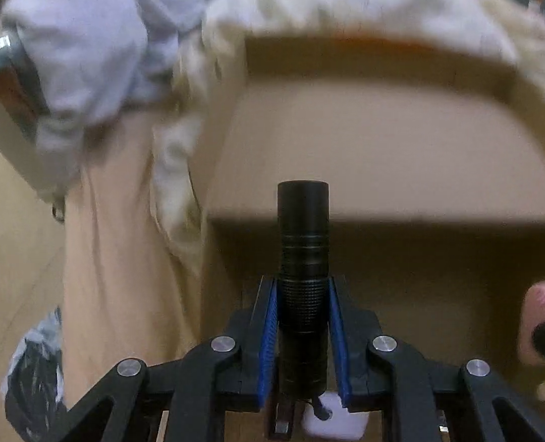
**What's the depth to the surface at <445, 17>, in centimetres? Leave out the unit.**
24.6

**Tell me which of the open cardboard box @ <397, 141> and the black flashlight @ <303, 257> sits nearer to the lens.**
black flashlight

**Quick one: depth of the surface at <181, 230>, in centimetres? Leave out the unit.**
29.0

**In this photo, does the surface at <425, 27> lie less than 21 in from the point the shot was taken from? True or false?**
true

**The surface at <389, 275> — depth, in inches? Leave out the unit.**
10.0

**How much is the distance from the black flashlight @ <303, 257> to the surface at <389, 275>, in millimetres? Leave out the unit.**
173

